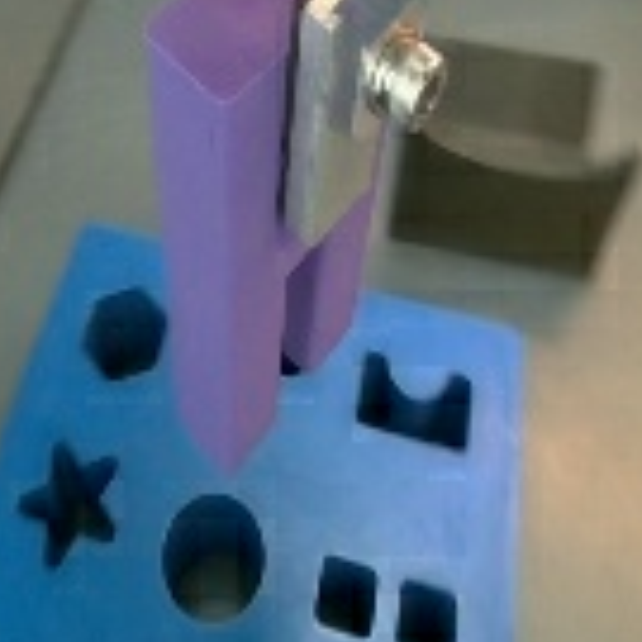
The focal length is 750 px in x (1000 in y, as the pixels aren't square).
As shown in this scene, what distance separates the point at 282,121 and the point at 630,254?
0.379m

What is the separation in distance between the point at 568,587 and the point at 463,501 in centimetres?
7.7

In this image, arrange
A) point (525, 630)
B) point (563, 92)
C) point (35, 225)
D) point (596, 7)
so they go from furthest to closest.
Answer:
1. point (596, 7)
2. point (563, 92)
3. point (35, 225)
4. point (525, 630)

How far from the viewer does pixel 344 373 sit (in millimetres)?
354

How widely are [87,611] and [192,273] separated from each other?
0.602 feet

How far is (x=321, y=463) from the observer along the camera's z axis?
33.3cm

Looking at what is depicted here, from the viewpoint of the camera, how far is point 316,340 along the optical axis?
8.10 inches

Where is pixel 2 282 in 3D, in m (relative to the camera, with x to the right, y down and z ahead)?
(-0.189, -0.017, 0.423)

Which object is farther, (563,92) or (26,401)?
(563,92)

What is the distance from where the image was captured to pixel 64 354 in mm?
348

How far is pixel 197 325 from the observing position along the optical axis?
0.166 m

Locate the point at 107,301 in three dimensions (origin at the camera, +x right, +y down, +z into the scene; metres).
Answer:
(-0.108, -0.007, 0.367)

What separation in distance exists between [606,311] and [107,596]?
0.985 ft

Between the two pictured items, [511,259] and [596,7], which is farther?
[596,7]

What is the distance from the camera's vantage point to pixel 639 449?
0.405 metres

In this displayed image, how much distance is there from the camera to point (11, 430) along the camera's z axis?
1.073ft

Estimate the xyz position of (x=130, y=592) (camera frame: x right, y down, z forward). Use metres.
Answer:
(-0.078, 0.084, 0.300)

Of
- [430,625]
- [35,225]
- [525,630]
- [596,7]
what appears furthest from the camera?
[596,7]

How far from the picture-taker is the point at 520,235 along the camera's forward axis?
438 millimetres

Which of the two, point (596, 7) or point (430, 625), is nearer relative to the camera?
point (430, 625)

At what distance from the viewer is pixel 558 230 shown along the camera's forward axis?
1.417 feet

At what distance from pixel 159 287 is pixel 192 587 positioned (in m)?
0.111

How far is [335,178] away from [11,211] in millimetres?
364
